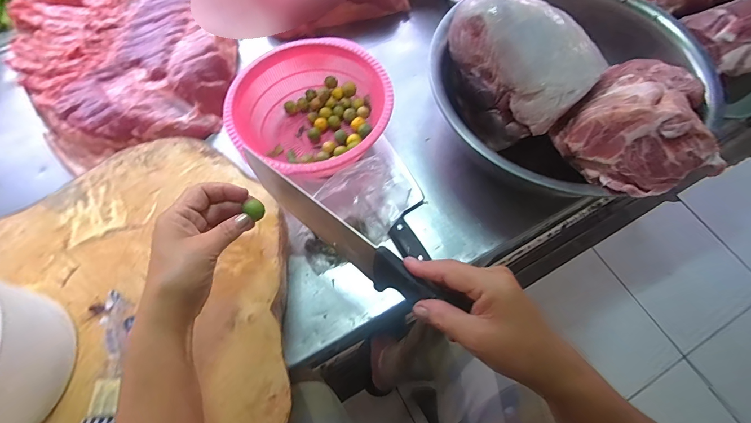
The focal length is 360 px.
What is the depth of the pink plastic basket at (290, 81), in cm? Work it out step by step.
Edge pixels: (222, 108), (393, 107)
True size across the view ≈ 26.3 cm
Size in pixels = √((393 − 222)² + (108 − 107)²) = 171 px
Depth = focal length × true size / size in pixels = 360 × 26.3 / 171 = 55.4 cm
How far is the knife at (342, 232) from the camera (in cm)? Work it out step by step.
Edge pixels: (244, 155), (471, 307)
True size across the view ≈ 27.7 cm
Size in pixels = √((471 − 244)² + (307 − 155)²) = 273 px
Depth = focal length × true size / size in pixels = 360 × 27.7 / 273 = 36.5 cm
